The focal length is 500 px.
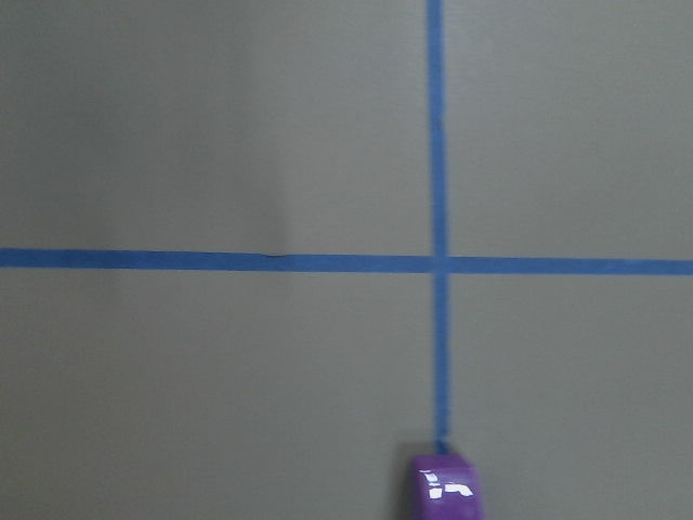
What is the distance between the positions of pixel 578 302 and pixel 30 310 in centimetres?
30.7

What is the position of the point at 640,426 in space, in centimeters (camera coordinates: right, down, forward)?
(17.9, 10.0, 30.6)

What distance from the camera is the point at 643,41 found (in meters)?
0.305

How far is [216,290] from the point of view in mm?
276

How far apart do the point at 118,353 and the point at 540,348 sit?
23.9cm

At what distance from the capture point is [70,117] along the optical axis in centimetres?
26.7

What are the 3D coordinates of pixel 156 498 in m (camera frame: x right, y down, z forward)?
(-0.104, 0.128, 0.273)

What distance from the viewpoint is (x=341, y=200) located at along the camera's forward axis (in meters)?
0.283

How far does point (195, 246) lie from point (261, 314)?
0.170 feet

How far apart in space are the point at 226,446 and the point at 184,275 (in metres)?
0.097

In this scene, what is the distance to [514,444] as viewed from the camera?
296 millimetres

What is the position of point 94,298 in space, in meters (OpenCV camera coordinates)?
(-0.135, 0.019, 0.269)

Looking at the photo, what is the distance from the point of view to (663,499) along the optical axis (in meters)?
0.307

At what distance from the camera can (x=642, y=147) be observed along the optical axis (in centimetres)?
30.5

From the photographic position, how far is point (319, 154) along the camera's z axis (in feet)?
0.925

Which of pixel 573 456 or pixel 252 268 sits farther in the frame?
pixel 573 456

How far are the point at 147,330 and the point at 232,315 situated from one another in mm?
45

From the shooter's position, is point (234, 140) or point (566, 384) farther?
point (566, 384)

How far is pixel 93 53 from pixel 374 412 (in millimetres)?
248

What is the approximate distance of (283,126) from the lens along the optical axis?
0.280 m
